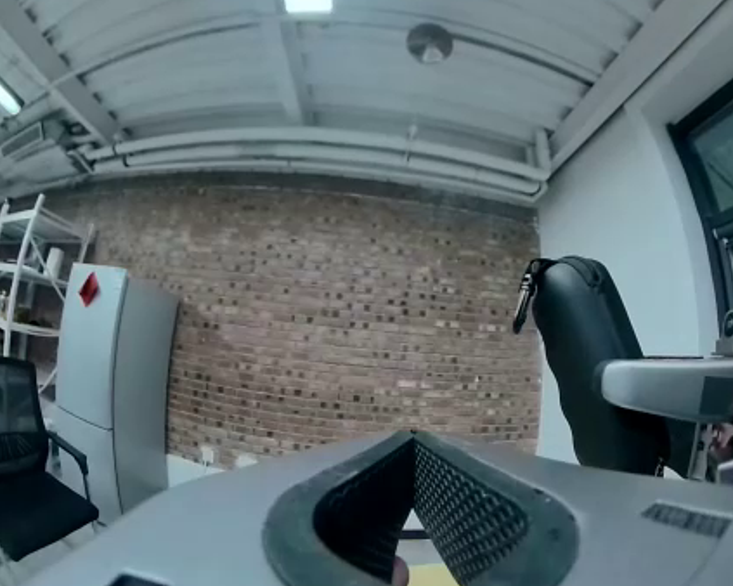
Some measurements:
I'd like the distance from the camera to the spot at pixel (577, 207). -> 1.33m
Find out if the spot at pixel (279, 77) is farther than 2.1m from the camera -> no
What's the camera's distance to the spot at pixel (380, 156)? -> 1.57m
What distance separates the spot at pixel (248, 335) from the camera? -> 1.64m
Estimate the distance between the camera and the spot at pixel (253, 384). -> 1.57m
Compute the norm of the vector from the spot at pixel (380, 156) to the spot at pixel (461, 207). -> 0.71m
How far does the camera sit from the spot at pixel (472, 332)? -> 1.63m
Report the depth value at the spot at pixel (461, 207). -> 1.82m
